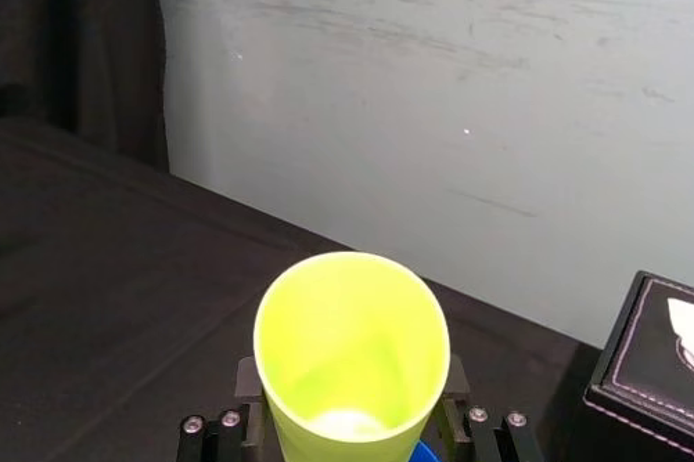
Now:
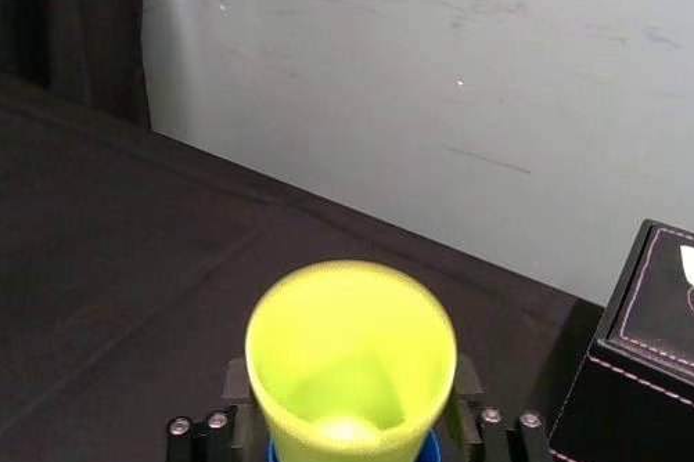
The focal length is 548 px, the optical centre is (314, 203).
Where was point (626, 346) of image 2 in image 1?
[618, 392]
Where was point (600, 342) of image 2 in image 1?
[594, 388]
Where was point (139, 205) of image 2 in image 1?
[164, 249]
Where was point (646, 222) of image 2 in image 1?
[639, 273]
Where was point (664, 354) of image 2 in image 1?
[652, 400]
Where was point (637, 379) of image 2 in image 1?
[629, 423]
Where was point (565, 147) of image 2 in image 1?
[569, 193]
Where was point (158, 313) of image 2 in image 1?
[185, 353]
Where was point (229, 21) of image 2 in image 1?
[247, 70]
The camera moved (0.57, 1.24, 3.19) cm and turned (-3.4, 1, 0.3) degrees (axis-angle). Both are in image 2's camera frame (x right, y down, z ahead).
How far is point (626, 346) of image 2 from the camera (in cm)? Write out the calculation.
In image 1: (618, 392)
Lens distortion: small
Corrected for the turn = (618, 392) rotated by (3.4, -1, -0.3) degrees = (601, 353)
Parallax in x = 601 - 626 = -25 px
Pixels from centre = 601 - 314 = 287 px
Depth = (focal length · move right - pixels from centre · move ahead) / parallax = (548 · 0.57 - 287 · 3.19) / (-25) = (312.36 - 915.53) / (-25) = -603.17 / (-25) = 24.1 cm
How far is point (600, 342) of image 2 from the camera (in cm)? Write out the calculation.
In image 1: (594, 388)
Lens distortion: small
Corrected for the turn = (594, 388) rotated by (3.4, -1, -0.3) degrees = (578, 350)
Parallax in x = 578 - 600 = -22 px
Pixels from centre = 578 - 314 = 264 px
Depth = (focal length · move right - pixels from centre · move ahead) / parallax = (548 · 0.57 - 264 · 3.19) / (-22) = (312.36 - 842.16) / (-22) = -529.8 / (-22) = 24.1 cm
